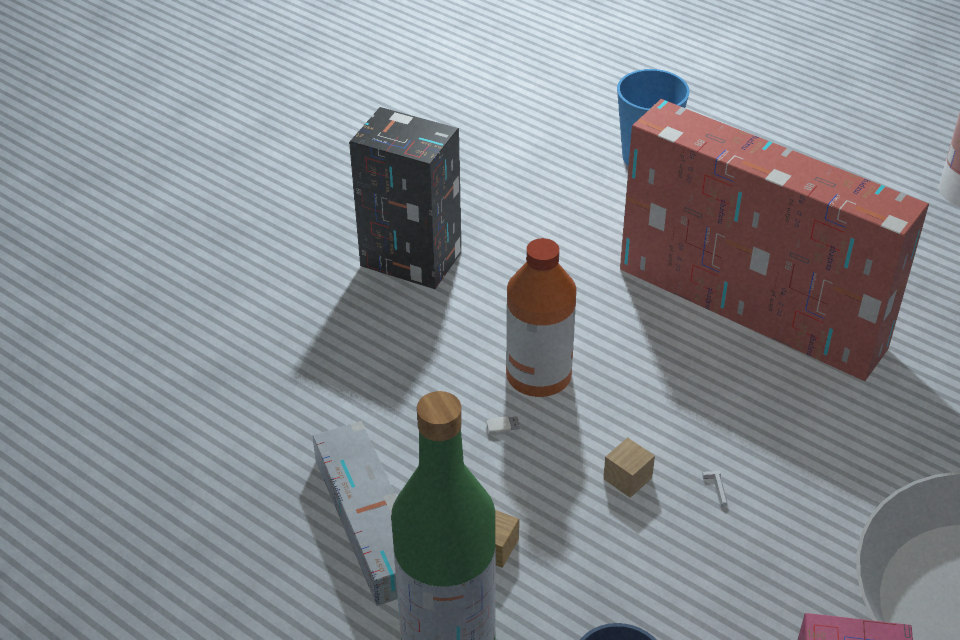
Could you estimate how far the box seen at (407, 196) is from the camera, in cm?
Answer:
138
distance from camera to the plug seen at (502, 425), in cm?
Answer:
131
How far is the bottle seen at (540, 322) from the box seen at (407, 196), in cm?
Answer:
21
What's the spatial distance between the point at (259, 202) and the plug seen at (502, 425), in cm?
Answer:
44
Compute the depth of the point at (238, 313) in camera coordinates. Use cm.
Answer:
143
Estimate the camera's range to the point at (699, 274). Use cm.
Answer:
141
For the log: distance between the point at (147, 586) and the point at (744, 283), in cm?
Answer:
64
